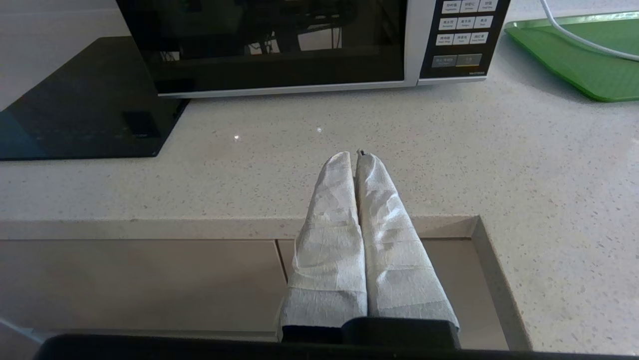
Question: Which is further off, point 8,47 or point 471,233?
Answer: point 8,47

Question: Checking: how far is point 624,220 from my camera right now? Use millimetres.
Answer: 300

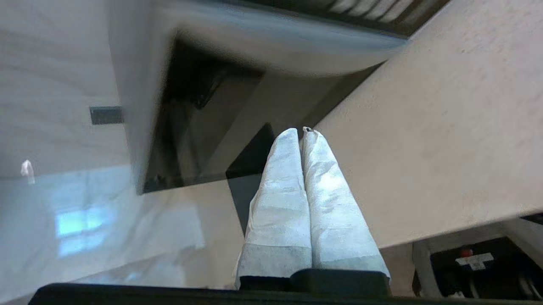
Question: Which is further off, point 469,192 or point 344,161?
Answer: point 344,161

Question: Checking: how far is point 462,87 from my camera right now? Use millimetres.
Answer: 259

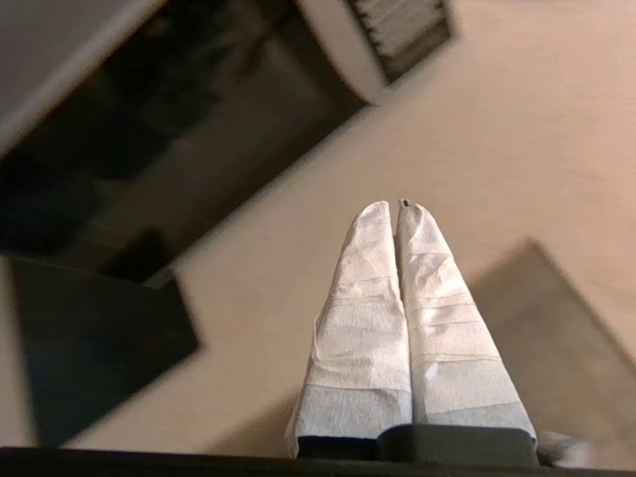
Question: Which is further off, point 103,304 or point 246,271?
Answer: point 103,304

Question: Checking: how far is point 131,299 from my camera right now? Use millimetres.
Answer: 616

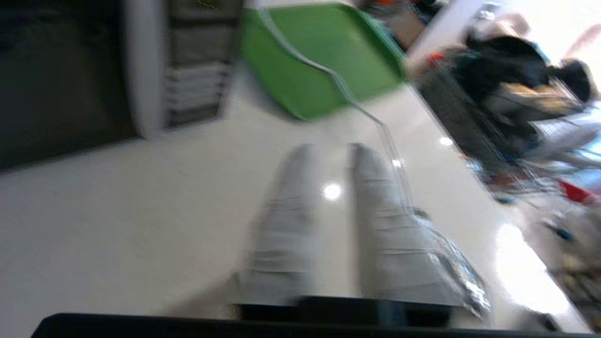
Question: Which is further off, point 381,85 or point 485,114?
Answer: point 485,114

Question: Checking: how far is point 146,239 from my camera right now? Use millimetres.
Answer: 385

